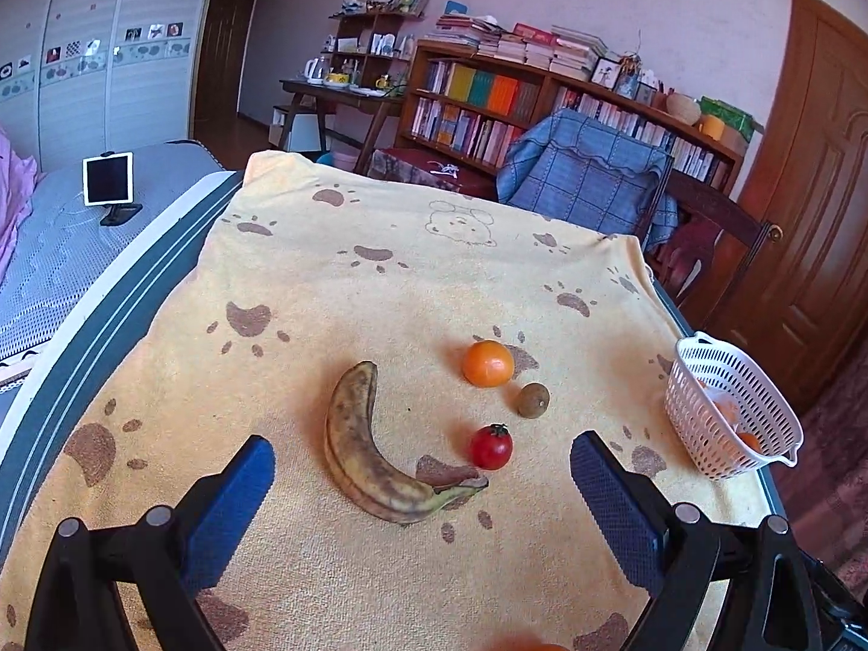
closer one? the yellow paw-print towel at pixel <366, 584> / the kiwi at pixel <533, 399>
That would be the yellow paw-print towel.

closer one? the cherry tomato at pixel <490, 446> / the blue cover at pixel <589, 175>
That would be the cherry tomato.

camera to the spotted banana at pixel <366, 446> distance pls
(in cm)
I'd say 20.5 cm.

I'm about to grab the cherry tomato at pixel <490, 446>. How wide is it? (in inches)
Roughly 1.2 in.

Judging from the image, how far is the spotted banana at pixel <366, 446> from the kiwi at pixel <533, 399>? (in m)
Roughly 0.136 m in a straight line.

